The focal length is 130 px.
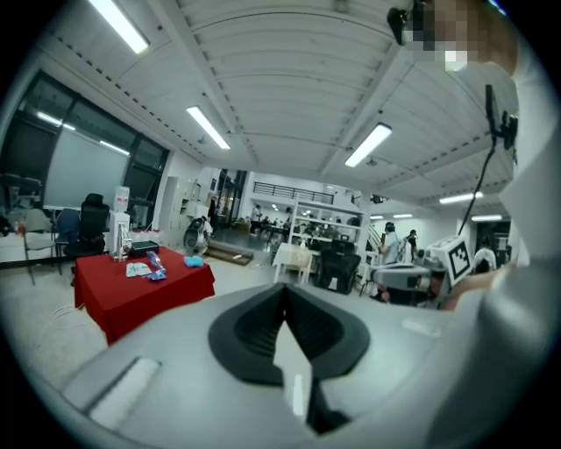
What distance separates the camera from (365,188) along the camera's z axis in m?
3.774

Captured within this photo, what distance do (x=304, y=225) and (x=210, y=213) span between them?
136.04 inches

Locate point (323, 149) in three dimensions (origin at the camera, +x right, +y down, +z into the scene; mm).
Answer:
(931, -1590, 2655)

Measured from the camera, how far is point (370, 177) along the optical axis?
339.7 centimetres

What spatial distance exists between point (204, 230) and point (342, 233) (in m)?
3.638

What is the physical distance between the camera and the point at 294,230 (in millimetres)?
3402

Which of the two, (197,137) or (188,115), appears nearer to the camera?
(188,115)

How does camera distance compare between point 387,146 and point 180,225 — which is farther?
point 180,225

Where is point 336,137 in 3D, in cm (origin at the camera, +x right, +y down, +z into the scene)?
(100.6, -155.9, 211.6)

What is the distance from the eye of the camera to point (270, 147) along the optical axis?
2.958 metres

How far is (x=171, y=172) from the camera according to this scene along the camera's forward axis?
2.779 meters

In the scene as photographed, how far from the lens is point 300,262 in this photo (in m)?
2.362

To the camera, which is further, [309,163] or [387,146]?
[309,163]

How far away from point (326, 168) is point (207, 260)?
3775 millimetres

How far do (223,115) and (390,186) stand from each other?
435.6 centimetres

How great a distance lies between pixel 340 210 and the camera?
339.7 centimetres

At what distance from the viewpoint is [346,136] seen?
1.787 metres

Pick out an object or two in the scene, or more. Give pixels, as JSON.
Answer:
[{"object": "red table", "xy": [140, 285]}]
